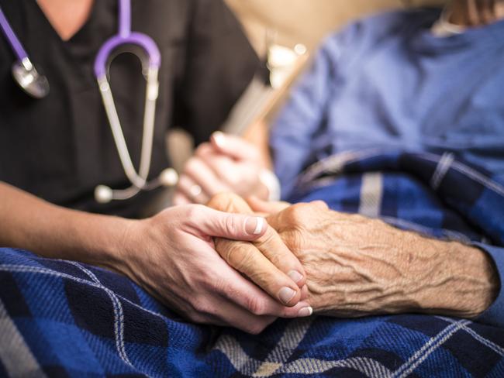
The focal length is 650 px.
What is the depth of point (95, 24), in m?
0.816
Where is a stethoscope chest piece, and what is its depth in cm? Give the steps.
Location: (30, 79)
Opposite edges: (15, 62), (46, 96)
Size in the image = sqrt((46 - 15)^2 + (96 - 62)^2) = 46 px
Real size ≈ 5.5 cm
Distance from the camera = focal length * real size / size in the image = 650 * 5.5 / 46 = 77.7 cm
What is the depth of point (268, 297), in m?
0.634
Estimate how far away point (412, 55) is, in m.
0.979
